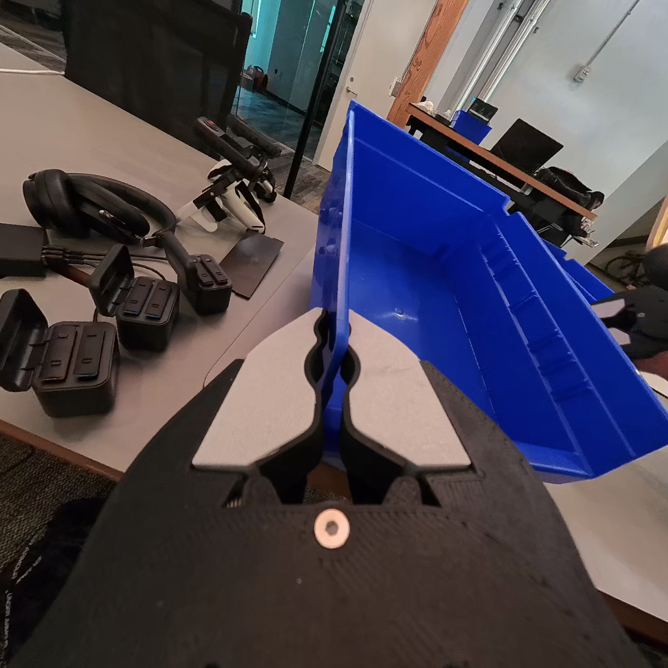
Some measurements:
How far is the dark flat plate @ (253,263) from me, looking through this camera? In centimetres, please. That's 50.5 centimeters.
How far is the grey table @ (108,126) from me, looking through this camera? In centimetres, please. That's 66.7 centimeters.
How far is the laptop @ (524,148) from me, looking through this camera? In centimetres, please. That's 165.5 centimeters.
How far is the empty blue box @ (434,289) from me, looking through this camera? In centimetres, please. That's 33.3 centimeters.
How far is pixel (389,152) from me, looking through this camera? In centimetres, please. That's 29.0 centimeters.
